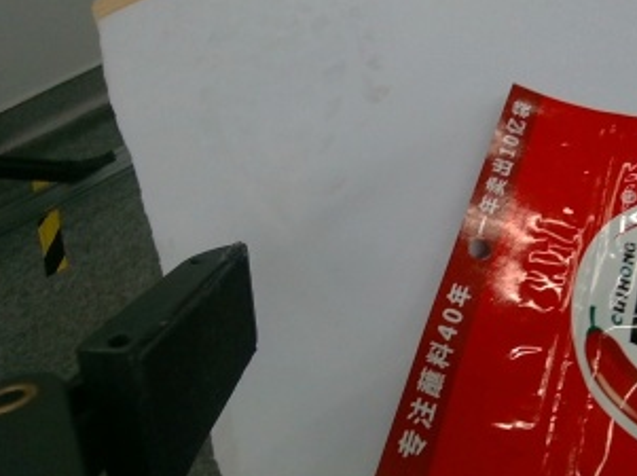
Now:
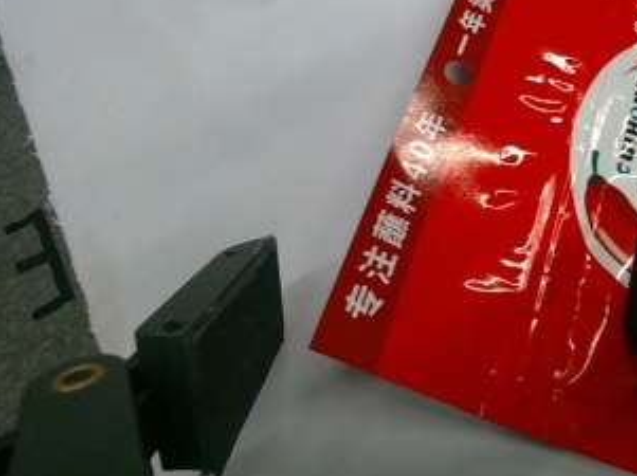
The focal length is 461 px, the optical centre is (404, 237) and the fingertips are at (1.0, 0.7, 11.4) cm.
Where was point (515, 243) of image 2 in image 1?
[530, 388]
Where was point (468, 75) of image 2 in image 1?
[487, 247]
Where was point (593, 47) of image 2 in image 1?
[588, 216]
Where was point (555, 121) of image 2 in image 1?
[559, 281]
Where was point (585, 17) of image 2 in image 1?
[582, 189]
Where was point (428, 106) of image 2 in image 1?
[457, 278]
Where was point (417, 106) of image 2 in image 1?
[449, 278]
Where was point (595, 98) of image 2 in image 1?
[590, 261]
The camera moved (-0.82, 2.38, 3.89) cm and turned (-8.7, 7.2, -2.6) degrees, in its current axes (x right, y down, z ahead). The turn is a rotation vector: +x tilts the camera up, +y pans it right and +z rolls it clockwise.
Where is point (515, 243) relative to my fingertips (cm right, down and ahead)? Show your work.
Same point in image 1: (530, 388)
Lens distortion: small
With the camera's turn undone = (530, 388) rotated by (8.7, -7.2, 2.6) degrees = (461, 315)
Disparity in y = 315 - 243 = 72 px
Pixels from centre = 315 - 237 = 78 px
Depth = (focal length · move down - pixels from centre · move ahead) / disparity = (461 · 2.38 - 78 · 3.89) / 72 = (1097.18 - 303.42) / 72 = 793.76 / 72 = 11.0 cm
Right of the camera = (x - centre x) · depth / focal length = (515 - 404) · 11.0 / 461 = 2.6 cm
Down from the camera = (y - centre y) · depth / focal length = (243 - 237) · 11.0 / 461 = 0.1 cm
Offset = (right, down, depth) - fingertips = (2.6, 0.1, 11.0) - (1.0, 0.7, 11.4) = (1.6, -0.6, -0.4) cm
Between the fingers? yes
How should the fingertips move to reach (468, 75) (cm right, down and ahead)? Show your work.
Same point in image 1: (487, 247)
Lens distortion: small
With the camera's turn undone = (487, 247) rotated by (8.7, -7.2, 2.6) degrees = (430, 179)
Disparity in y = 179 - 75 = 104 px
Pixels from centre = 179 - 237 = -58 px
Depth = (focal length · move down - pixels from centre · move ahead) / disparity = (461 · 2.38 - (-58) · 3.89) / 104 = (1097.18 - (-225.62)) / 104 = 1322.8 / 104 = 12.7 cm
Right of the camera = (x - centre x) · depth / focal length = (468 - 404) · 12.7 / 461 = 1.8 cm
Down from the camera = (y - centre y) · depth / focal length = (75 - 237) · 12.7 / 461 = -4.5 cm
Offset = (right, down, depth) - fingertips = (1.8, -4.5, 12.7) - (1.0, 0.7, 11.4) = (0.8, -5.2, 1.3) cm
Between the fingers? no
